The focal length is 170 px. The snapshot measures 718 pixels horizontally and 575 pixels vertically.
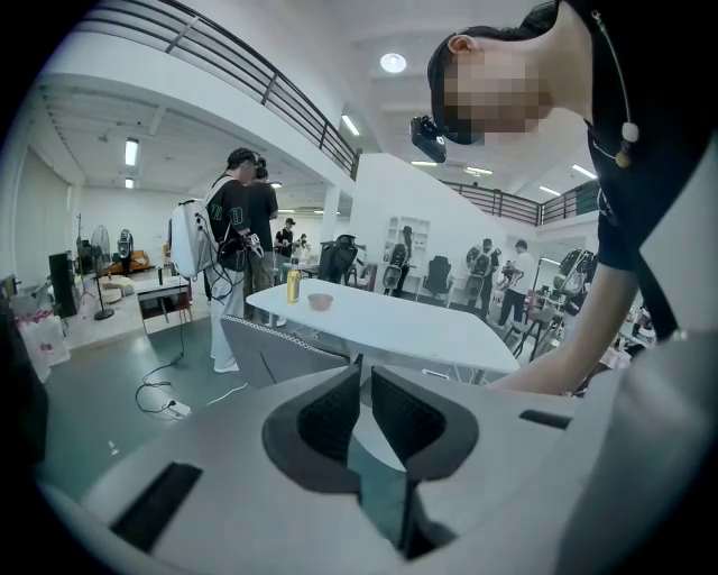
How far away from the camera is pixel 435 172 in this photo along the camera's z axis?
6313mm

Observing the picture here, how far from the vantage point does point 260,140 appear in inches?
62.93

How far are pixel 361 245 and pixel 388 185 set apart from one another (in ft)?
5.176

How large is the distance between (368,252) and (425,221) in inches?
58.36

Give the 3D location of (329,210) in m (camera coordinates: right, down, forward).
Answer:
(-0.657, -1.560, 3.416)

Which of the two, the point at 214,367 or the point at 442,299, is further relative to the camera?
the point at 442,299

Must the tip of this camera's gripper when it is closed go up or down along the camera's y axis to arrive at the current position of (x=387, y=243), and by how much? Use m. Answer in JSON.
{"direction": "up", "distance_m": 0.981}

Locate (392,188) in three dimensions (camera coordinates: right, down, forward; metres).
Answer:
(0.754, -2.255, 3.652)

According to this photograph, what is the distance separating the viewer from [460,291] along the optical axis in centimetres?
349.0

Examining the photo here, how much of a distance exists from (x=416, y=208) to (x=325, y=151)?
2314 mm

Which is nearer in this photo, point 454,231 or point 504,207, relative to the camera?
point 454,231

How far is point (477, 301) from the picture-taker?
11.142ft

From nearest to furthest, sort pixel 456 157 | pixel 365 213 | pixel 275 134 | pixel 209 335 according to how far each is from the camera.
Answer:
pixel 209 335
pixel 275 134
pixel 365 213
pixel 456 157

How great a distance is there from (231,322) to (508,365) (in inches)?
34.62

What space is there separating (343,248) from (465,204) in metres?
3.175

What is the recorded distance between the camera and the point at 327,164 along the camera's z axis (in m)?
2.823

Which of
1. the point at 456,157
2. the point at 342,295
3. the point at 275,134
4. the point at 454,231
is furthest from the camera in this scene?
the point at 456,157

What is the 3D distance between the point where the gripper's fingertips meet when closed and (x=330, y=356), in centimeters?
36.8

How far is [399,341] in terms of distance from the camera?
56.1cm

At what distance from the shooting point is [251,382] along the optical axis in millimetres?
544

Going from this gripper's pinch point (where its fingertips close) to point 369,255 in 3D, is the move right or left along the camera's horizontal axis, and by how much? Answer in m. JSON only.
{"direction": "right", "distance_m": 0.217}

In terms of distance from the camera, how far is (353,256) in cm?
216.0

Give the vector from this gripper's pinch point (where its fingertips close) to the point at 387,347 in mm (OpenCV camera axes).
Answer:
(80, 152, 412)

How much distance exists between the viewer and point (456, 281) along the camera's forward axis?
346.2 cm

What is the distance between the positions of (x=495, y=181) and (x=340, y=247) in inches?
312.02

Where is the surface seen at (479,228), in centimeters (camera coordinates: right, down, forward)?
(271.4, -125.4, 328.8)

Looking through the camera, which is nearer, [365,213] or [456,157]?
[365,213]
